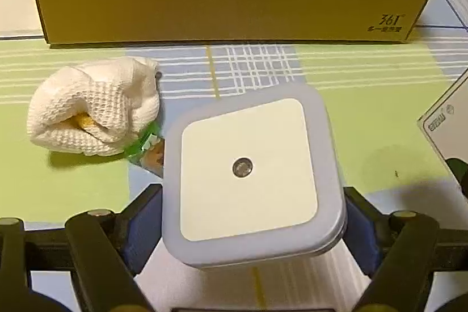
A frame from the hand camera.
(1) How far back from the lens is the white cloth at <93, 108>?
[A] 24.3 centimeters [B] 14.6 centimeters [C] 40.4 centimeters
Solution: [A] 24.3 centimeters
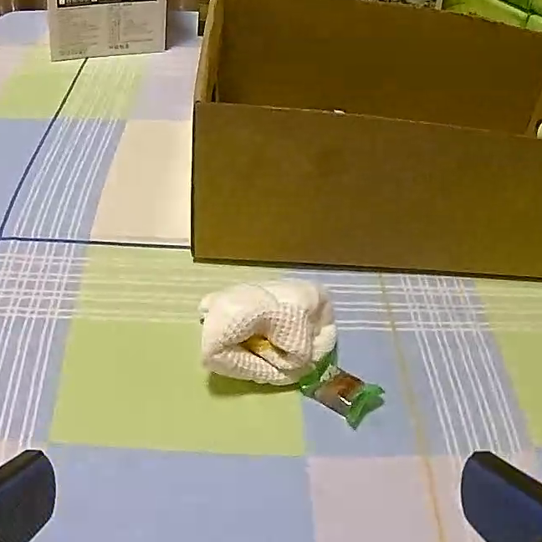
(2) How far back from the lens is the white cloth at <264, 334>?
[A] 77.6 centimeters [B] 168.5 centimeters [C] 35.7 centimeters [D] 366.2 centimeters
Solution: [C] 35.7 centimeters
